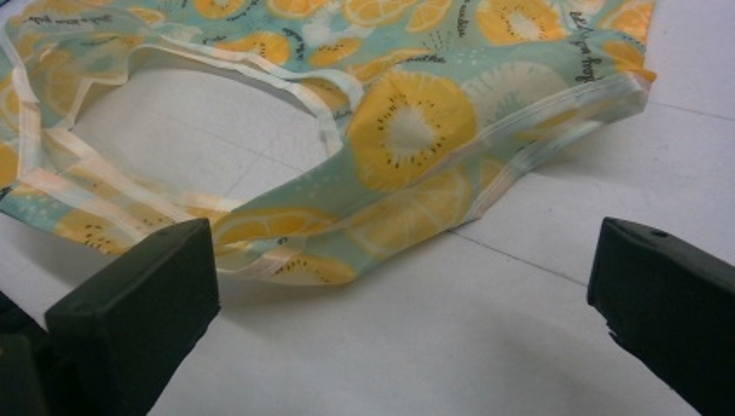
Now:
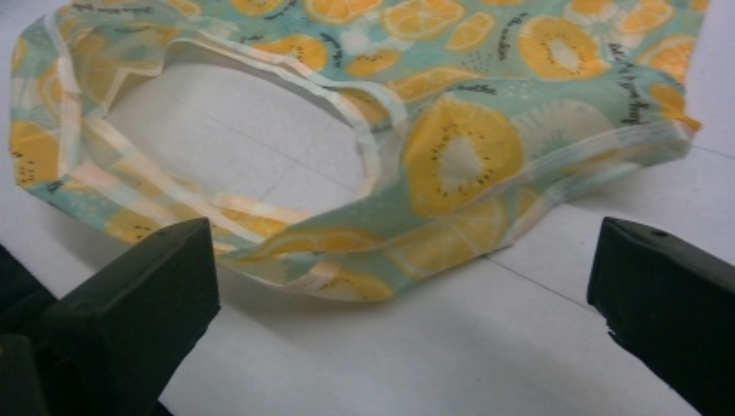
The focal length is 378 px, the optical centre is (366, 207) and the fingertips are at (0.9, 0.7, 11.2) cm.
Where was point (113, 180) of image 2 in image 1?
[66, 183]
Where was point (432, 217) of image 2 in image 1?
[387, 191]
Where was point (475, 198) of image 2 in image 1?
[431, 168]
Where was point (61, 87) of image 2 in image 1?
[18, 98]
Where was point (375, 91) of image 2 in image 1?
[335, 77]
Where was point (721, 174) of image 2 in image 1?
[689, 129]
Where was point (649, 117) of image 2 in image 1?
[603, 72]
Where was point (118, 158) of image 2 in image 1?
[75, 162]
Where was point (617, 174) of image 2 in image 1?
[580, 134]
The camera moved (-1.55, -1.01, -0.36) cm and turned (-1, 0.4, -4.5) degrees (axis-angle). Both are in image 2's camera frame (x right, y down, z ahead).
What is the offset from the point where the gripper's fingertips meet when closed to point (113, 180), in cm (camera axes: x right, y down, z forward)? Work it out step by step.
In image 1: (66, 183)
Lens distortion: small
Without the rotation = (66, 183) rotated by (1, -0.4, 4.5) degrees = (64, 152)
Parallax in x = 64 - 113 = -49 px
Pixels from centre = 64 - 366 = -302 px
Depth = (focal length * move right - pixels from centre * move ahead) / parallax = (378 * (-1.55) - (-302) * (-0.36)) / (-49) = (-585.9 - 108.72) / (-49) = -694.62 / (-49) = 14.2 cm
Right of the camera = (x - centre x) * depth / focal length = (113 - 366) * 14.2 / 378 = -9.5 cm
Down from the camera = (y - centre y) * depth / focal length = (180 - 207) * 14.2 / 378 = -1.0 cm
From the fingertips = (right, down, depth) - fingertips = (-9.5, -1.0, 14.2) - (0.9, 0.7, 11.2) = (-10.4, -1.7, 3.0) cm
Is that point where the fingertips would close? no
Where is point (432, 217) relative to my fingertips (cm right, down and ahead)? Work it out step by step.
In image 1: (387, 191)
Lens distortion: small
Without the rotation = (387, 191) rotated by (1, -0.4, 4.5) degrees = (386, 186)
Parallax in x = 386 - 432 = -46 px
Pixels from centre = 386 - 366 = 20 px
Depth = (focal length * move right - pixels from centre * move ahead) / parallax = (378 * (-1.55) - 20 * (-0.36)) / (-46) = (-585.9 - (-7.2)) / (-46) = -578.7 / (-46) = 12.6 cm
Right of the camera = (x - centre x) * depth / focal length = (432 - 366) * 12.6 / 378 = 2.2 cm
Down from the camera = (y - centre y) * depth / focal length = (217 - 207) * 12.6 / 378 = 0.3 cm
From the fingertips = (right, down, depth) - fingertips = (2.2, 0.3, 12.6) - (0.9, 0.7, 11.2) = (1.3, -0.4, 1.4) cm
Is that point where the fingertips would close? maybe
